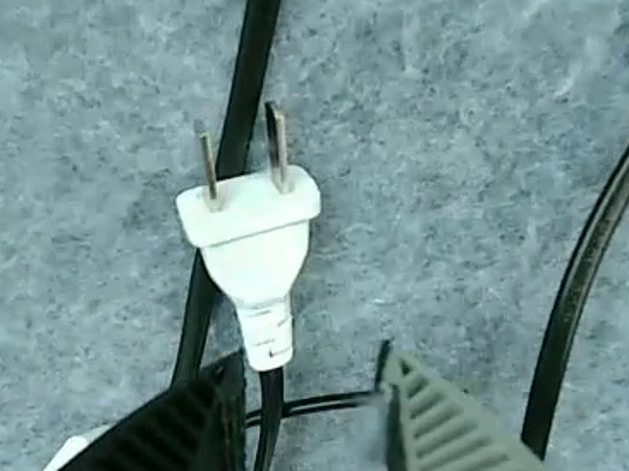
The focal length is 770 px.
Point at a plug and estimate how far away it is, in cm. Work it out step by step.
Position in the image: (244, 220)
Endpoints: (206, 264), (318, 209)
Apparent size = √((318 − 206)² + (264 − 209)²) = 125 px
True size ≈ 2.2 cm
Depth = focal length × true size / apparent size = 770 × 2.2 / 125 = 13.6 cm
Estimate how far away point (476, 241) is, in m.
0.152
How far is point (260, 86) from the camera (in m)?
0.133
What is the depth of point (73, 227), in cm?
14.8
